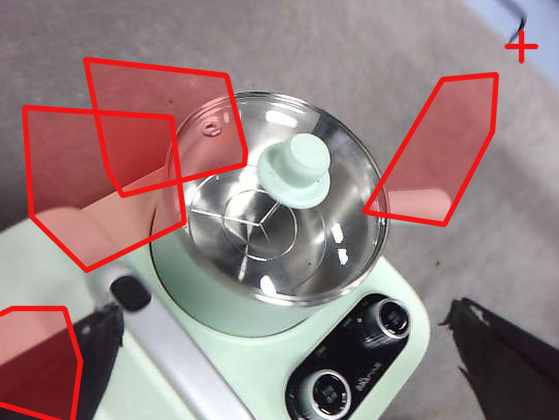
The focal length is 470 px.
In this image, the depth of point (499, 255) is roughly 54.6 centimetres.
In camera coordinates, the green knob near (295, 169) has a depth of 27.7 centimetres.
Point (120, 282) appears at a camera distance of 26.7 centimetres.
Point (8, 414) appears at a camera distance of 8.2 centimetres.
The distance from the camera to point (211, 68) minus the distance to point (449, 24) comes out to -22.0 centimetres.
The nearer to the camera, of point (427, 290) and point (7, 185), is point (7, 185).
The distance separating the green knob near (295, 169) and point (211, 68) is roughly 30.6 centimetres.
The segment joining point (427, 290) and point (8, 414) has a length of 45.7 centimetres.
